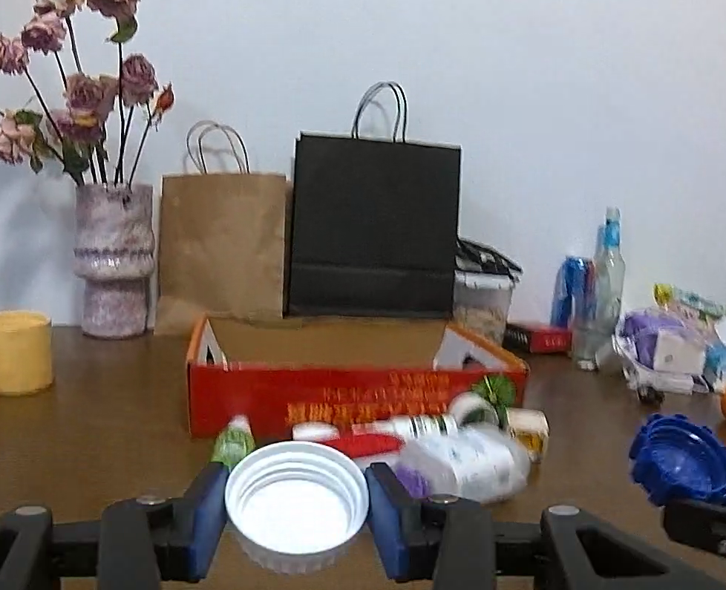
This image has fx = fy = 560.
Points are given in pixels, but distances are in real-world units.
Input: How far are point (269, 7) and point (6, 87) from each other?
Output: Around 500 millimetres, point to point.
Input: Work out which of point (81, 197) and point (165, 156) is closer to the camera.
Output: Point (81, 197), it seems.
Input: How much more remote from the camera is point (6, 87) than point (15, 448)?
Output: 407 millimetres behind.
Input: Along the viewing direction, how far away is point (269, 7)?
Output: 867 millimetres from the camera.
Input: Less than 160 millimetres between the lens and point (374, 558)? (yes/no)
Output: no
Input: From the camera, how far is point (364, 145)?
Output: It's roughly 825 millimetres from the lens.
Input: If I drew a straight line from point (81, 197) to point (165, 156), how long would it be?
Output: Best guess: 173 millimetres.
